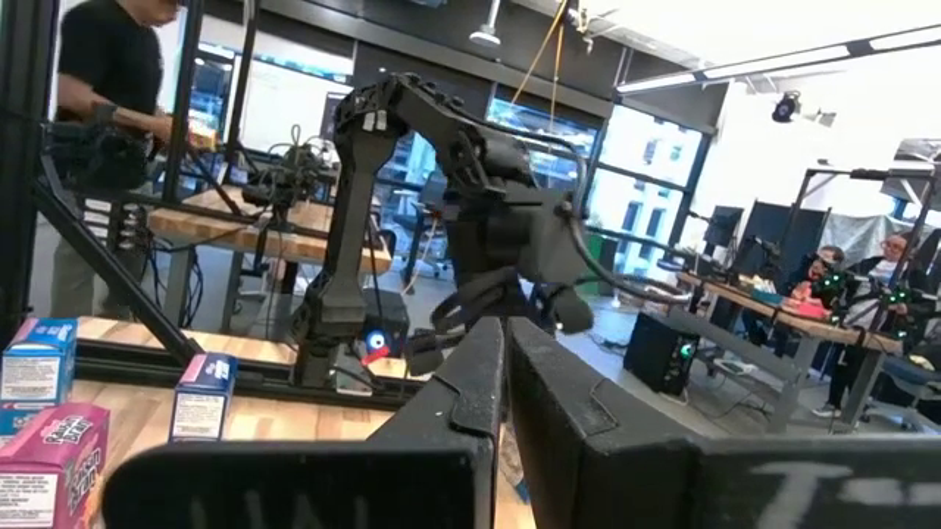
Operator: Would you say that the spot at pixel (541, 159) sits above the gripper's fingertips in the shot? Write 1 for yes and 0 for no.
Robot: 1
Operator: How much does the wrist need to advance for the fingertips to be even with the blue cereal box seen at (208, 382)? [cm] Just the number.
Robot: 27.2
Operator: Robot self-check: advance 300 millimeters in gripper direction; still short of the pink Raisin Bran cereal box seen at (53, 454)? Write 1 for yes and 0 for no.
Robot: 0
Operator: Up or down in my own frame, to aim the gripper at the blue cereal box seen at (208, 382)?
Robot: down
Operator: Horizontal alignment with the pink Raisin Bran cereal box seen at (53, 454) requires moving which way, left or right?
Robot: left
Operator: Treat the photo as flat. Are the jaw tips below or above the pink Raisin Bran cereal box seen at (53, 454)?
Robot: above
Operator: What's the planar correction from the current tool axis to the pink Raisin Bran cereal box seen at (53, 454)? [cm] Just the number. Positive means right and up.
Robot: -27.7, -16.8
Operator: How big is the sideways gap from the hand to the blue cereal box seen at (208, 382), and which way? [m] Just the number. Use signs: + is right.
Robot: -0.249
